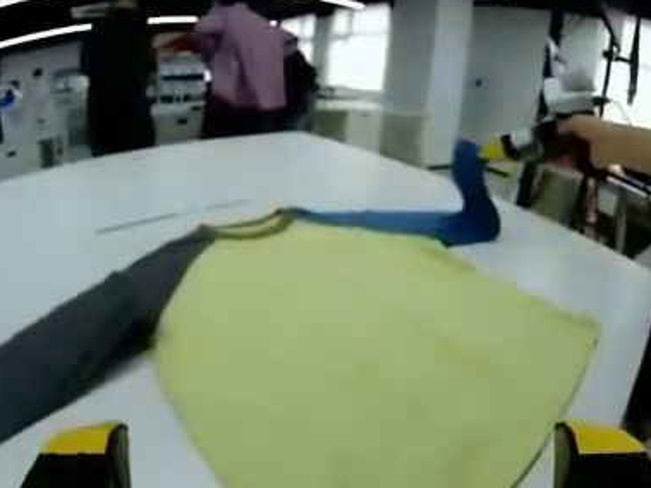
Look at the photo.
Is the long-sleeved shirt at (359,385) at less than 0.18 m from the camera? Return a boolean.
False
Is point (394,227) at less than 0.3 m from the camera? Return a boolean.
False
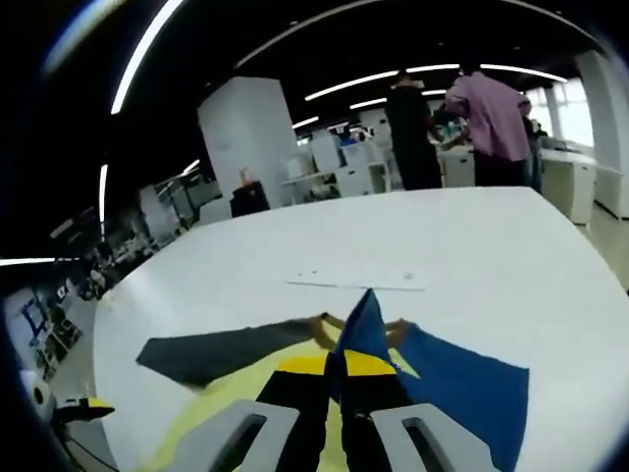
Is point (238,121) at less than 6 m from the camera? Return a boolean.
True
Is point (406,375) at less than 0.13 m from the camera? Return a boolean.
False
